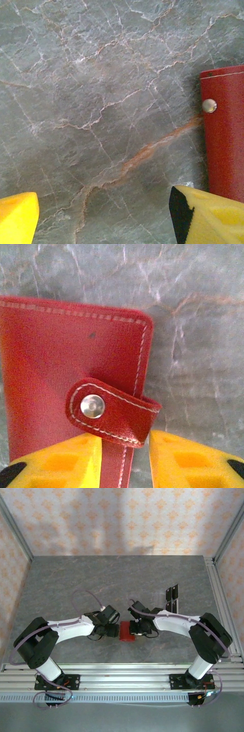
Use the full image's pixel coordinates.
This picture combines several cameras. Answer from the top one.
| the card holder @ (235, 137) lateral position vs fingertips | right by 5.9 cm |
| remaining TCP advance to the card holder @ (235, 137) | 0.9 cm |
